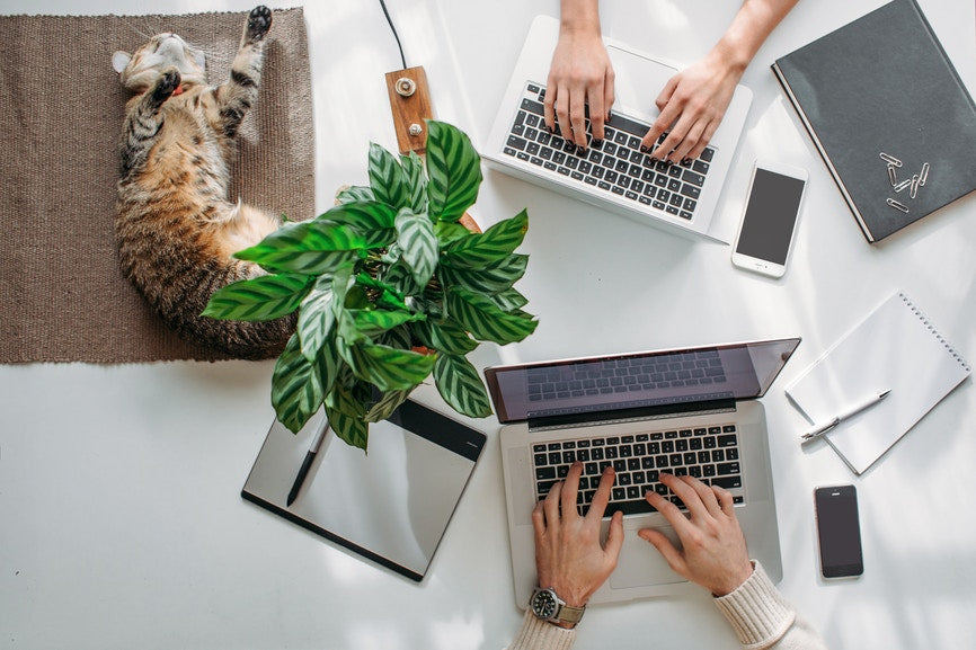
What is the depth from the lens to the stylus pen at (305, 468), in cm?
106.3
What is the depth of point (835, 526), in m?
1.06
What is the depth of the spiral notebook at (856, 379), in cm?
107.4
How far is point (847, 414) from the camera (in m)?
1.06
